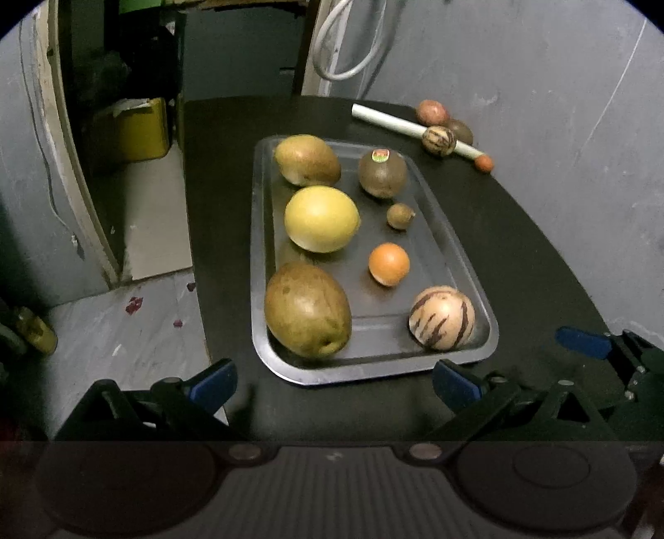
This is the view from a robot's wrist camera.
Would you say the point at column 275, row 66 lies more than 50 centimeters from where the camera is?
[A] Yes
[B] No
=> A
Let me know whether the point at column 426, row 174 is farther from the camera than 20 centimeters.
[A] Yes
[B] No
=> A
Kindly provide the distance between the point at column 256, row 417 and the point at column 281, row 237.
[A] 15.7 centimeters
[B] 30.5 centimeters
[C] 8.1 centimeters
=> A
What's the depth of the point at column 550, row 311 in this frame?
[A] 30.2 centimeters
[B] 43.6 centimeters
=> A
